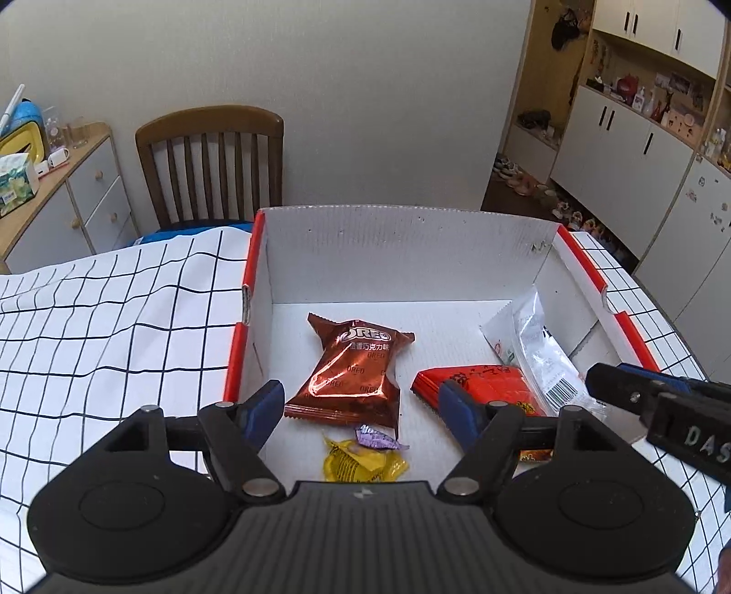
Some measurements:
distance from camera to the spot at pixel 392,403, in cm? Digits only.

22.0

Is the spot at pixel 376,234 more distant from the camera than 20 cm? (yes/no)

Yes

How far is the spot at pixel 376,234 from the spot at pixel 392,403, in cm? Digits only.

13.3

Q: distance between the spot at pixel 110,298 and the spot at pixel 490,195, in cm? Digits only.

230.2

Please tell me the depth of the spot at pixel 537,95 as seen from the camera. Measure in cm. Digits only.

216.6

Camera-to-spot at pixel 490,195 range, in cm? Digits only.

214.3

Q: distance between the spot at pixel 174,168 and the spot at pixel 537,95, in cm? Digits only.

274.8

